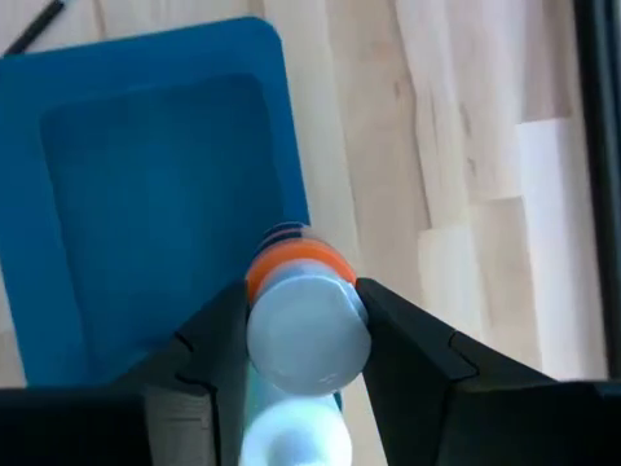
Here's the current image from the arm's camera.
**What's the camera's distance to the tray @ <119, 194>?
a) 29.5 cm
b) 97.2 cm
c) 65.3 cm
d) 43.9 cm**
a)

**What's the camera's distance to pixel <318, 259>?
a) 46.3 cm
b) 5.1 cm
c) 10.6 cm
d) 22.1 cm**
c)

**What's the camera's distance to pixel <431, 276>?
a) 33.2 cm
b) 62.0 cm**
a)

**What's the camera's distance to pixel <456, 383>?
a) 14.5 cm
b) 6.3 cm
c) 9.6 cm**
b)

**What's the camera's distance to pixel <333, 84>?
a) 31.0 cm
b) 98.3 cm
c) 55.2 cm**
a)

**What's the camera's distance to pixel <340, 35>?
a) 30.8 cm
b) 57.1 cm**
a)

